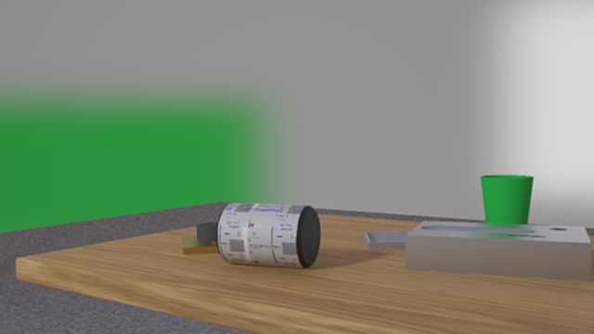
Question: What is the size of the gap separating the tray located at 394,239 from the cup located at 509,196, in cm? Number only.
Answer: 10.9

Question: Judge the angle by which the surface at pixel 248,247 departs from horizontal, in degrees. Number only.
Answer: 74

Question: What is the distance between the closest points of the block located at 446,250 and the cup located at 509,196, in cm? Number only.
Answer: 7.5

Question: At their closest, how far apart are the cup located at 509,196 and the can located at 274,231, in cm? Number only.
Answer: 26.7

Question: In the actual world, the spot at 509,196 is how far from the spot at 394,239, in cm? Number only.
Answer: 17.0

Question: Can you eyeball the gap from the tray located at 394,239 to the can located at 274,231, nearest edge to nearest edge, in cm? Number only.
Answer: 10.3

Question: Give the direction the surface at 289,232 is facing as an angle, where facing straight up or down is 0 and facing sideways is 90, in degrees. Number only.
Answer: 74

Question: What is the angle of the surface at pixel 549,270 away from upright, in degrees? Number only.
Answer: 0

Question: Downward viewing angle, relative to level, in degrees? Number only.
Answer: 3

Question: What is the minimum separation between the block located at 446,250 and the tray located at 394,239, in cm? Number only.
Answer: 1.3

